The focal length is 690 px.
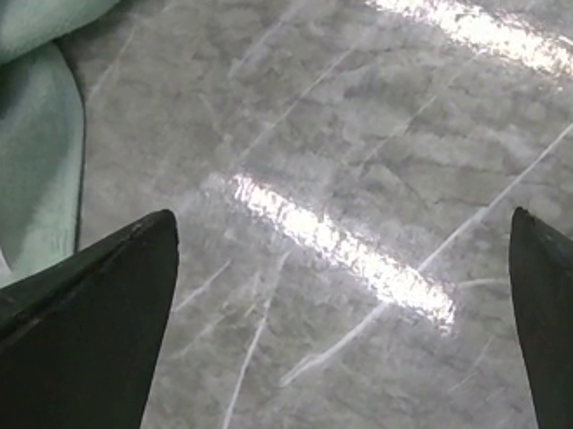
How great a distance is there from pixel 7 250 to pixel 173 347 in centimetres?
9.1

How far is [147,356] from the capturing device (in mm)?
136

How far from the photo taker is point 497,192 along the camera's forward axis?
0.719 ft

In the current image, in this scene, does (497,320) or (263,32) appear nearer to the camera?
(497,320)

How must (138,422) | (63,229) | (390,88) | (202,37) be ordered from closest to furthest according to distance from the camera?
(138,422)
(390,88)
(202,37)
(63,229)

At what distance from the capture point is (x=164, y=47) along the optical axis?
287 mm

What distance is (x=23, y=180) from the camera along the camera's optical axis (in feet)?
1.028

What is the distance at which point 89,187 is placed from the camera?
0.308 m

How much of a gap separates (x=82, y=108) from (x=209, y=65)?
6.9cm

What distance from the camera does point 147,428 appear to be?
0.293 metres

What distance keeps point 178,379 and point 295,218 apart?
0.271ft

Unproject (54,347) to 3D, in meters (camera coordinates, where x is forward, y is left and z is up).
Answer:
(0.098, 0.031, -0.018)

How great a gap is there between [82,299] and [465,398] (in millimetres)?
157

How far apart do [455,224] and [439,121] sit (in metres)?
0.035

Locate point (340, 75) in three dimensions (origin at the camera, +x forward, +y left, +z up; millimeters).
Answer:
(247, -20, 51)

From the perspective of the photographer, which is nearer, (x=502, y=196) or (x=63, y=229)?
(x=502, y=196)

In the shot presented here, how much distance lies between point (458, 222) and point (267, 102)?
8.7 cm

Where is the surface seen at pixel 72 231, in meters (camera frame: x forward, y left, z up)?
(0.313, 0.092, -0.006)

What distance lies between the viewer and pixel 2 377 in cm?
8.5

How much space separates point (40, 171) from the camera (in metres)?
0.317

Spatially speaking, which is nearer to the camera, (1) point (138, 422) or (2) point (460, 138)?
(1) point (138, 422)

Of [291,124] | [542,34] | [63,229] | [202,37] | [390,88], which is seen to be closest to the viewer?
[542,34]

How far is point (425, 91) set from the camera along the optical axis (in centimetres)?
23.0
